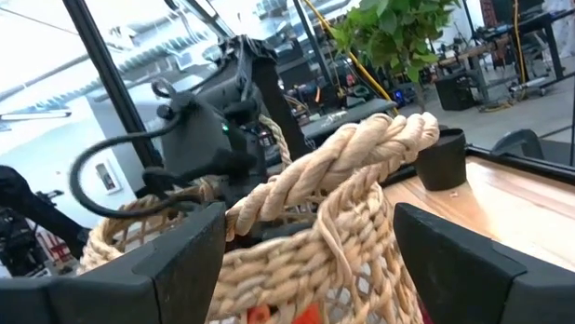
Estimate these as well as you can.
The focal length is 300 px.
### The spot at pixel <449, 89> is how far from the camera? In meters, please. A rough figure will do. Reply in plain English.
The spot at pixel <449, 89> is at a depth of 4.71 m.

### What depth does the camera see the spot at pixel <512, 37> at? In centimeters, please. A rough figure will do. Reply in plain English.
The spot at pixel <512, 37> sits 395 cm from the camera.

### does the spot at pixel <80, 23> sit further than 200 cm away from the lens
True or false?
false

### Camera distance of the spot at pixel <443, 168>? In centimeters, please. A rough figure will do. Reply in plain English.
Seen from the camera, the spot at pixel <443, 168> lies at a depth of 59 cm.

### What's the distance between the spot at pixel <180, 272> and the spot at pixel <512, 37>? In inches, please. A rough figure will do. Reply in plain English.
Measured point to point, the spot at pixel <180, 272> and the spot at pixel <512, 37> are 204 in apart.

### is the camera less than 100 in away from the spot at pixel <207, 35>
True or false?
false

